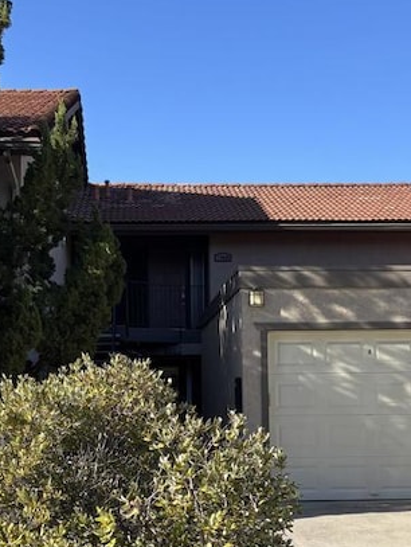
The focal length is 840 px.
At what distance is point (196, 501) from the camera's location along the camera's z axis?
4.00 m

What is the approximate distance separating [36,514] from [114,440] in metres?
0.81

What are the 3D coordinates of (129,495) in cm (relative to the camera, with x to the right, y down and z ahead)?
(-38, 111, 415)

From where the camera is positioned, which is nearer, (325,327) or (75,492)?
(75,492)

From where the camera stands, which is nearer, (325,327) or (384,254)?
(325,327)

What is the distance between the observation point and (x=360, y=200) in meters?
21.0

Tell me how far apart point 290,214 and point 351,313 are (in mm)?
7995

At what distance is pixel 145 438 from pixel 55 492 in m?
0.62

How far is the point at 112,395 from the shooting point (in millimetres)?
4712

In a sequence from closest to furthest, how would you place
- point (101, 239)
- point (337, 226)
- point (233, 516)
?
point (233, 516) → point (101, 239) → point (337, 226)

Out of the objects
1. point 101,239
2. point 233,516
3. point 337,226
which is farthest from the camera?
point 337,226

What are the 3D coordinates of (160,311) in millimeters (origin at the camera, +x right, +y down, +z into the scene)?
(-1066, 901, 19935)

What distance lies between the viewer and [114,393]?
15.6ft

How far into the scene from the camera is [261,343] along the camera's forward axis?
11680 mm

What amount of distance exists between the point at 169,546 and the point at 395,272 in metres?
8.46

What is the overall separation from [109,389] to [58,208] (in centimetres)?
658

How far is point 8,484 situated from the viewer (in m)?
4.09

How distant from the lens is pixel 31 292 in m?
10.6

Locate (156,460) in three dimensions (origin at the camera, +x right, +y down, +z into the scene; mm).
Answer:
(-267, 1017, 4523)

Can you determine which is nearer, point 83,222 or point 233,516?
point 233,516

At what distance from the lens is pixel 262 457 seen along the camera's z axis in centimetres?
429

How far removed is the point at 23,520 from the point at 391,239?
16.4 m

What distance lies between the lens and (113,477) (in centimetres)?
440
